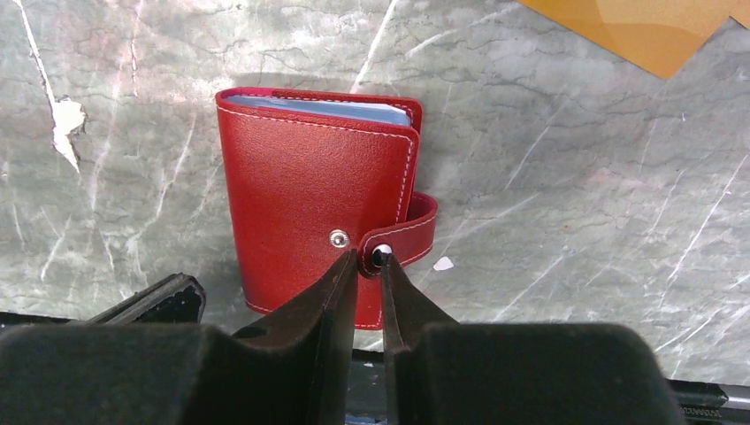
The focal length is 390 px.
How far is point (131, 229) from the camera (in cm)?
18.6
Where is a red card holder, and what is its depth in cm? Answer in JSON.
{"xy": [321, 168], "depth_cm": 14.3}
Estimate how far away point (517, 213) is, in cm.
17.6
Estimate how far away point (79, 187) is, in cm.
17.4
